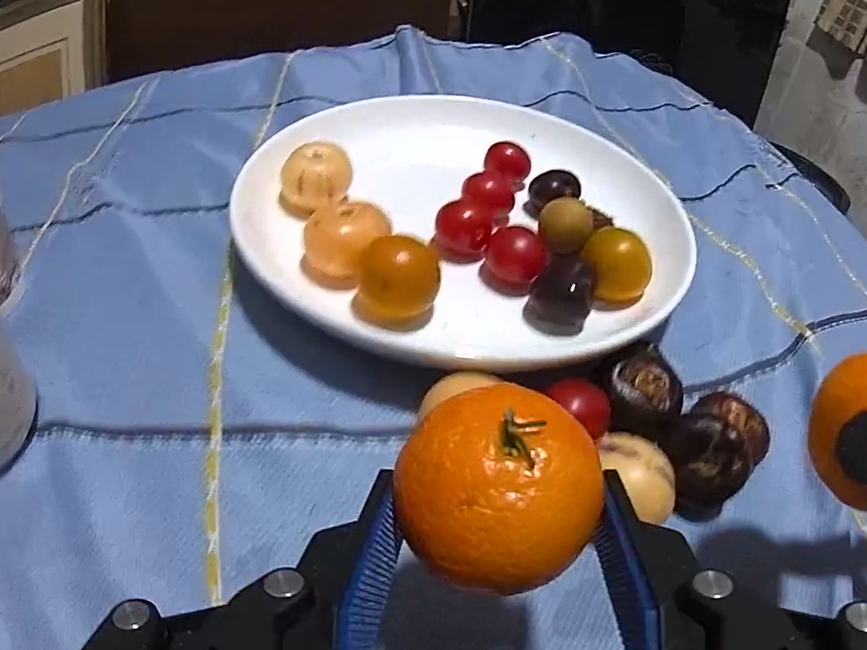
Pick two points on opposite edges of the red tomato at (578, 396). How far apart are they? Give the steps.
True size ≈ 2.6 cm
Edge pixels: (561, 380), (608, 423)
Size in the image = √((608 - 561)² + (423 - 380)²) = 64 px
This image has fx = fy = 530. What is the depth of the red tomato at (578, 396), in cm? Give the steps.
Distance = focal length · true size / size in the image = 530 · 2.6 / 64 = 21.5 cm
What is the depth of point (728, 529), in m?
0.202
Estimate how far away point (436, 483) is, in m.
0.098
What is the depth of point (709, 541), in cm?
19.7
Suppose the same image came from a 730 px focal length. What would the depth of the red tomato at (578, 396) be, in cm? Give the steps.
Distance = focal length · true size / size in the image = 730 · 2.6 / 64 = 29.7 cm
